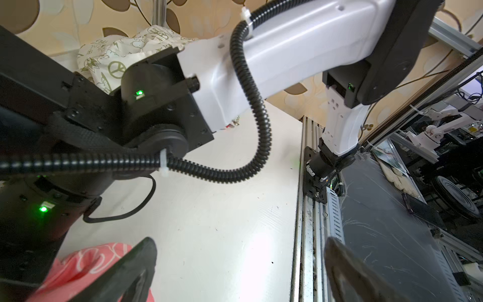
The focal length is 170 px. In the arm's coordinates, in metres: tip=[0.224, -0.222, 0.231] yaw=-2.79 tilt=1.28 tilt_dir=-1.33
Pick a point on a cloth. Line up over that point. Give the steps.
Cloth: at (73, 274)
Going straight down, the gripper lands at: (187, 300)
Error right in the picture: about -0.128 m
Error up in the picture: about 0.012 m
Picture right, in the arm's axes = (cos(yaw), sin(yaw)) = (cos(-2.79), sin(-2.79)) = (-0.939, -0.344)
Picture up, in the arm's axes = (-sin(yaw), cos(yaw)) = (0.344, -0.939)
Move = error right * picture right + error up * picture up = -0.128 * (-0.939, -0.344) + 0.012 * (0.344, -0.939) = (0.124, 0.033) m
New position = tip + move = (0.224, -0.222) + (0.124, 0.033) = (0.348, -0.189) m
Length of the move = sqrt(0.124^2 + 0.033^2) = 0.128 m
Lined up before the move (within 0.02 m)? 0.128 >= 0.02, so no
